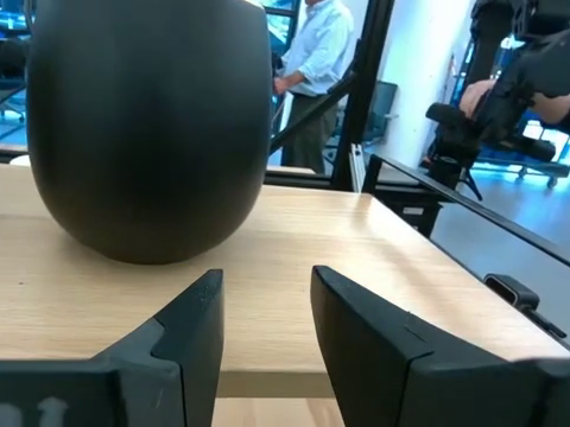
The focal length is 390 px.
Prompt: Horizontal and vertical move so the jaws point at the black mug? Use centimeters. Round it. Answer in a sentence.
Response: To line the gripper up with the black mug, it should move 4cm left and 4cm up.

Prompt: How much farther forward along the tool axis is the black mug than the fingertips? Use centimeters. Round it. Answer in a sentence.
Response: For the fingertips to be even with the black mug, the arm must advance 4cm.

